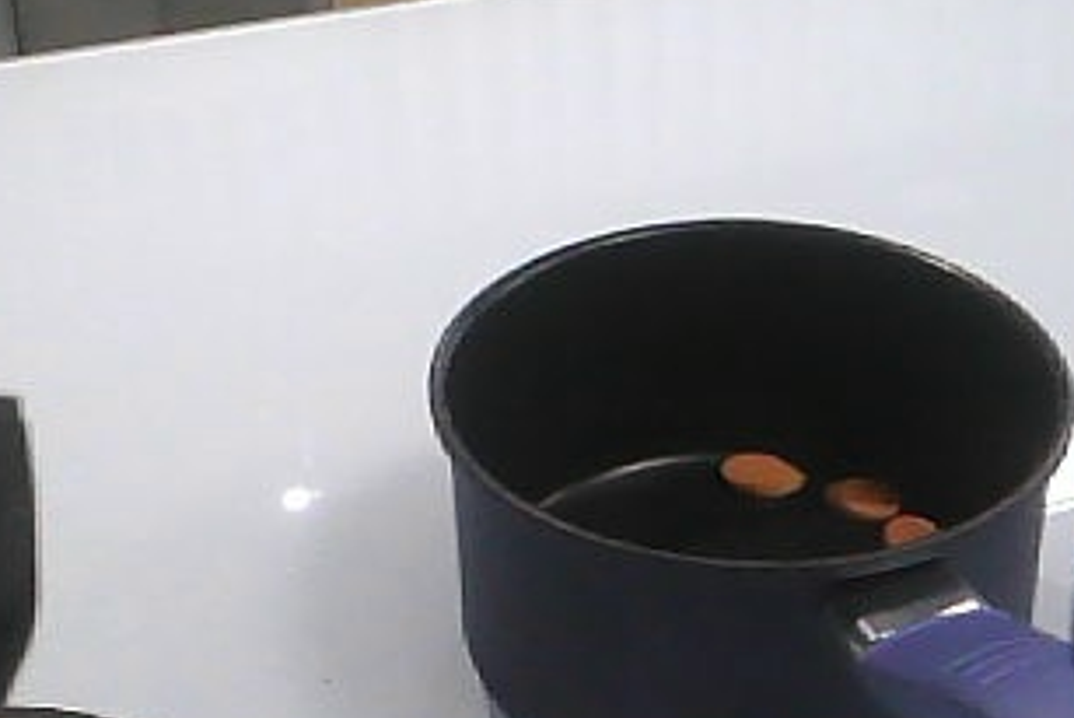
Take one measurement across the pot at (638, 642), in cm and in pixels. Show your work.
Physical size ≈ 15.1 cm
Opposite edges: (472, 658), (1038, 549)
Apparent size = sqrt((1038 - 472)^2 + (658 - 549)^2) = 576 px
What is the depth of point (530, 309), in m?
0.505
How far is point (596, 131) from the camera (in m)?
0.805
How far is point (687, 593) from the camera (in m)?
0.389
